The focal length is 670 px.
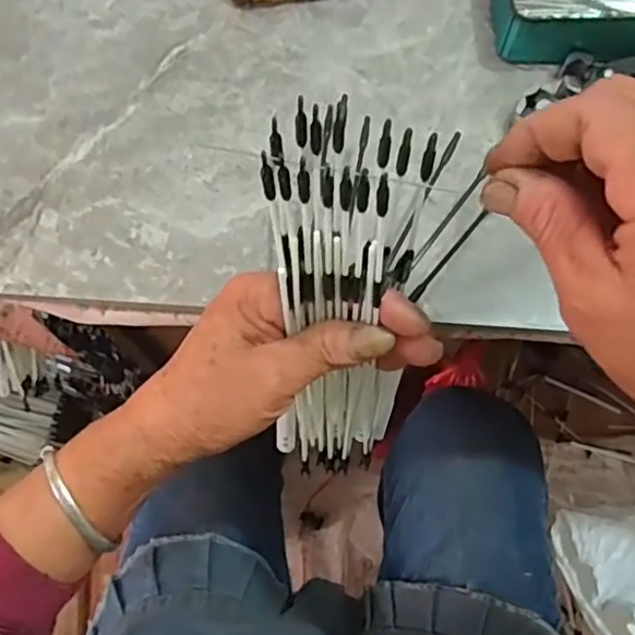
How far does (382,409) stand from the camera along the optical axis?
433 millimetres

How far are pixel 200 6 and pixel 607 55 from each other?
9.85 inches

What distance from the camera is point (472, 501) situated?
506 millimetres

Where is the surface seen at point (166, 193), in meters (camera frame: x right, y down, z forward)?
(-0.087, -0.070, 0.402)

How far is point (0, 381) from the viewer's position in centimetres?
92.9

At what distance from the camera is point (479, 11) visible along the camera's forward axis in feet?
1.453

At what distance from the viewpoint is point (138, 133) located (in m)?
0.414

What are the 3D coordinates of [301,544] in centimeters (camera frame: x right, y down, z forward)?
(-2.6, 37.2, 105.3)

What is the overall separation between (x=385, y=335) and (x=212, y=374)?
80 mm

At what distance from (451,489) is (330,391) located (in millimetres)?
159

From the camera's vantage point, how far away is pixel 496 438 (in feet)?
1.812

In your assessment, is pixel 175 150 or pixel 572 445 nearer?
pixel 175 150

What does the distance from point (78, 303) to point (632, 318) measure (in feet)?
0.969

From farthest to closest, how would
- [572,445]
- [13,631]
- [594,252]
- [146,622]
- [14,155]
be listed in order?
[572,445] → [146,622] → [14,155] → [13,631] → [594,252]

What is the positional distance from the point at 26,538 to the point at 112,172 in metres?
0.216

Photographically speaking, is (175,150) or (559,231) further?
(175,150)

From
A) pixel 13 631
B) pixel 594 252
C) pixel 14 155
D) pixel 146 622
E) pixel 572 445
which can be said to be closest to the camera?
pixel 594 252

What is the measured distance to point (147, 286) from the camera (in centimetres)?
38.2

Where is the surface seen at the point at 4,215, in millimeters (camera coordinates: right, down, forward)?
(-178, -56, 398)

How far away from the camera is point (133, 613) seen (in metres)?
0.498

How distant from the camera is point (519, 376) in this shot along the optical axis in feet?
3.747

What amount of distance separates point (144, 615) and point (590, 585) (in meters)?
0.445

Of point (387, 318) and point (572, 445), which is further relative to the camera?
point (572, 445)
